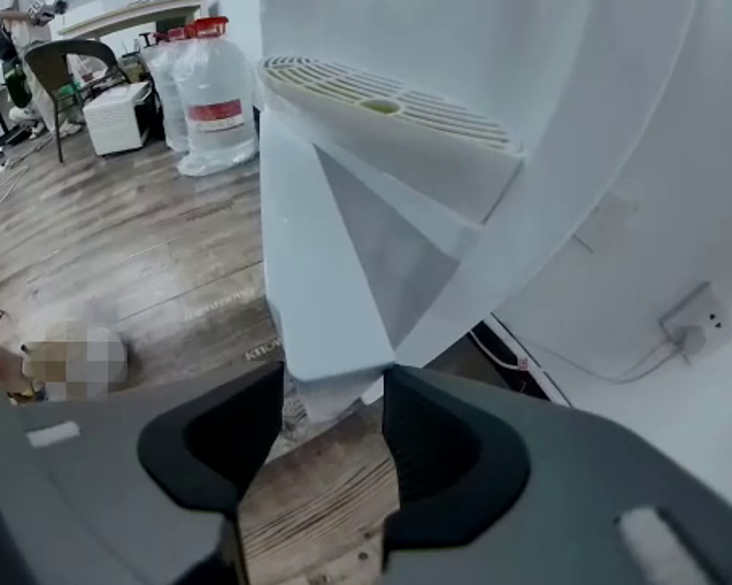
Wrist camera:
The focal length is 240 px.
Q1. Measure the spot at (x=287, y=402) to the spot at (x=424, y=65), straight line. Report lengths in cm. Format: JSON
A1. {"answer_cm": 43.4}

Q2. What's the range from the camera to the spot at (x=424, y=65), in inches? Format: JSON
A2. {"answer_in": 3.6}

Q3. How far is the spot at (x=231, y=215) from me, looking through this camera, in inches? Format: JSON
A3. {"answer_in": 23.3}

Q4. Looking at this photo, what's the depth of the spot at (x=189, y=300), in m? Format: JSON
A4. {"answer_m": 0.445}

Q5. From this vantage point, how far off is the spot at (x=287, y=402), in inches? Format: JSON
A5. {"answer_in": 14.6}

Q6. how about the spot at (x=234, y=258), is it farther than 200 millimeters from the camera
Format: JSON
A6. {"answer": true}

